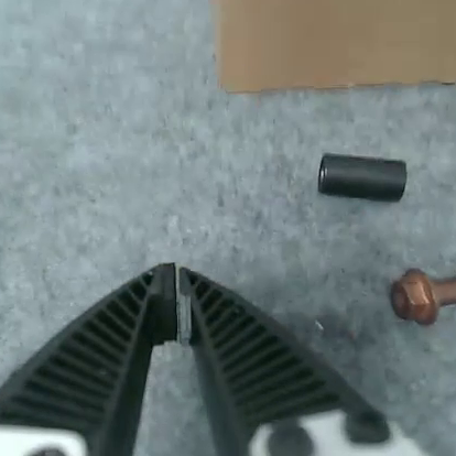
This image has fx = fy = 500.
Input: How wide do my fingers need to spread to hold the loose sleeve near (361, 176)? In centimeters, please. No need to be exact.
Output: 2 centimeters
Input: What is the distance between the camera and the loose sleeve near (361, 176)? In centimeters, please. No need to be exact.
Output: 21 centimeters
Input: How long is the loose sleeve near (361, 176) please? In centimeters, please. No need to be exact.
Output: 4 centimeters
